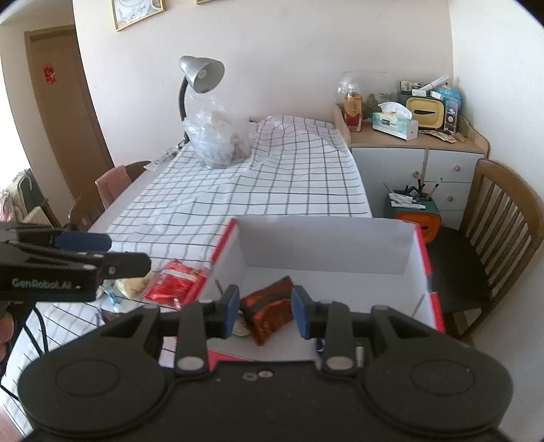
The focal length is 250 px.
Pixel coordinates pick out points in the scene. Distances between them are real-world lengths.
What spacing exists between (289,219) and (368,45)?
966 mm

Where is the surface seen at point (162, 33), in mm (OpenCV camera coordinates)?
(-488, -921, 826)

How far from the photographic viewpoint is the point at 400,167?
2.576ft

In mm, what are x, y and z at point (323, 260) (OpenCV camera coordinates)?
(91, 46, 400)

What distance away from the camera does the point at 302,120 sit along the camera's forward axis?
1.002 m

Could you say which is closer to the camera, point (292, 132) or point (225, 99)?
point (292, 132)

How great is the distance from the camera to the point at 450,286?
0.664 meters

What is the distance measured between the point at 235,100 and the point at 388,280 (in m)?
1.010

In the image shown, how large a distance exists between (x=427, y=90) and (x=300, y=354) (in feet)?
3.561

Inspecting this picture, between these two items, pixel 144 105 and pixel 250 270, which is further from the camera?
pixel 144 105

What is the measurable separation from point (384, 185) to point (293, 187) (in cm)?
40.0

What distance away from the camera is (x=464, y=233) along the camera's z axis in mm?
841

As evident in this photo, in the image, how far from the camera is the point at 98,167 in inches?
88.47

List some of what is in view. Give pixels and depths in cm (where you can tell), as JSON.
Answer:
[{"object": "orange-brown snack packet", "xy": [270, 311], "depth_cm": 31.5}, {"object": "red snack packet", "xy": [175, 282], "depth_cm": 40.7}, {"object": "cluttered cabinet", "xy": [418, 149], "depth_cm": 74.0}, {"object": "wooden chair", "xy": [490, 231]}]

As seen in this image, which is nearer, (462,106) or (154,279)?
(154,279)

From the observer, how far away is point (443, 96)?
2.422ft

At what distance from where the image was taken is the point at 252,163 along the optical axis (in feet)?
2.618

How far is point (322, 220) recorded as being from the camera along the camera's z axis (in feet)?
1.173
